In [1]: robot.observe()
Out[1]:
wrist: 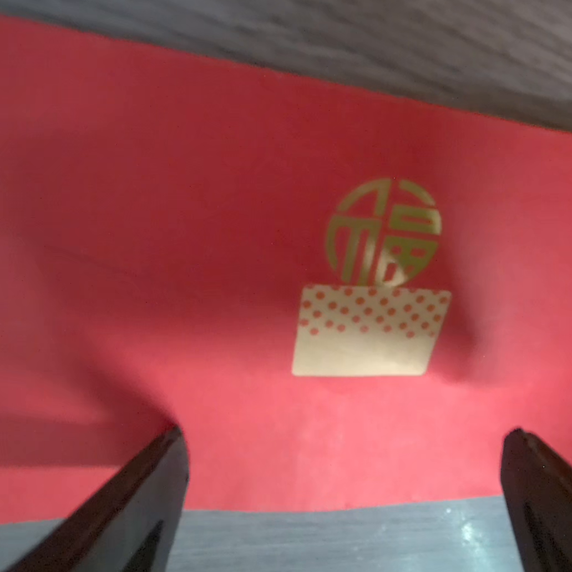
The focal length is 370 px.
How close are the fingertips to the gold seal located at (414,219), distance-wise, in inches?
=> 2.4
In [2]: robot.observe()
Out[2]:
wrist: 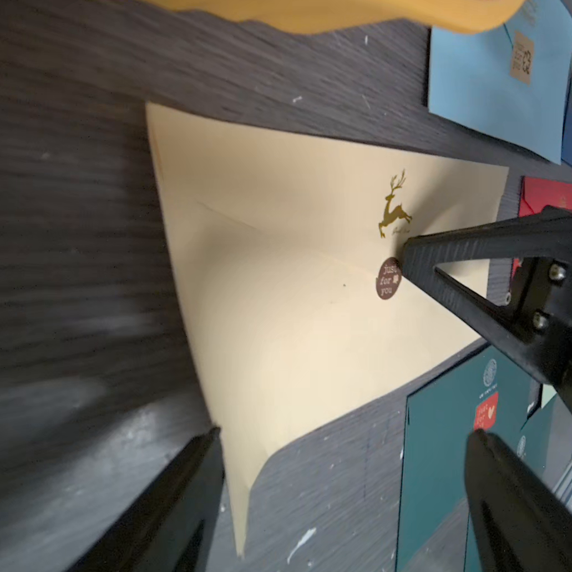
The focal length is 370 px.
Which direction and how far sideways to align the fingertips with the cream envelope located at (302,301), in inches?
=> left 0.5
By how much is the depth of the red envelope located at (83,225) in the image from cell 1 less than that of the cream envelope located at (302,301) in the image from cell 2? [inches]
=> 2.7
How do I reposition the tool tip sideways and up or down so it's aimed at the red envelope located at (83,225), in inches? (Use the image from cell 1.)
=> left 1.8 and up 2.4
